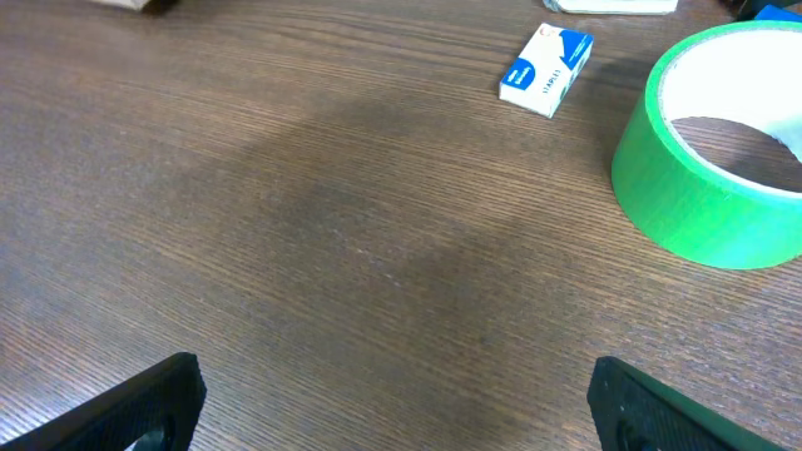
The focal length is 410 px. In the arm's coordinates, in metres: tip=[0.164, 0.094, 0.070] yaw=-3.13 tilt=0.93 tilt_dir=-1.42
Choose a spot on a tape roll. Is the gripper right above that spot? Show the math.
Tape roll: at (722, 219)
Going straight down, the gripper lands at: (433, 402)
Gap right in the image ≈ 0.112 m
Gap up in the image ≈ 0.059 m
Image right, in the arm's axes = (cos(yaw), sin(yaw)) = (cos(-3.13), sin(-3.13)) = (-1.000, -0.012)
Image up, in the arm's axes = (-sin(yaw), cos(yaw)) = (0.012, -1.000)
Move = gap right × image right + gap up × image up = 0.112 × (-1.000, -0.012) + 0.059 × (0.012, -1.000) = (-0.111, -0.060) m
New position = tip + move = (0.164, 0.094) + (-0.111, -0.060) = (0.053, 0.034) m
Length of the move = √((-0.111)² + (-0.060)²) = 0.126 m
Lined up (within 0.02 m)? 0.126 ≥ 0.02, so no
